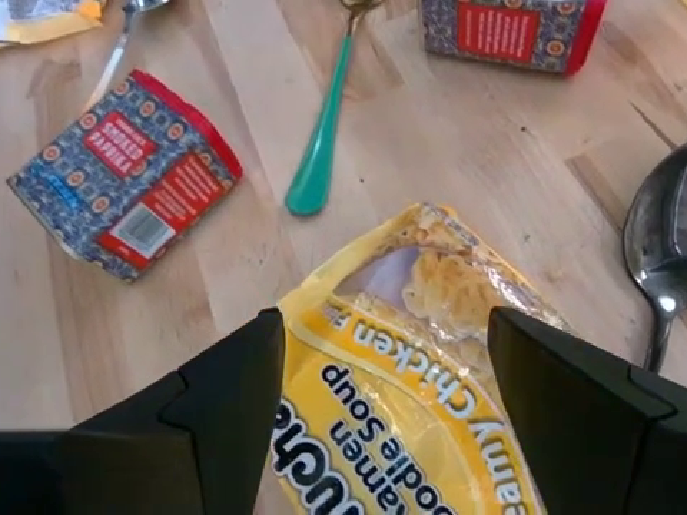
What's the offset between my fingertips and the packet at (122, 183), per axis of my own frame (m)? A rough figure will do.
0.11 meters to the left / 0.01 meters up / 0.10 meters forward

